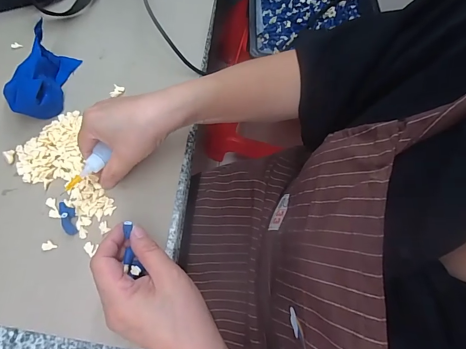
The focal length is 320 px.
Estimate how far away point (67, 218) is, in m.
0.315
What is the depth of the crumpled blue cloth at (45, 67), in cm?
37.8
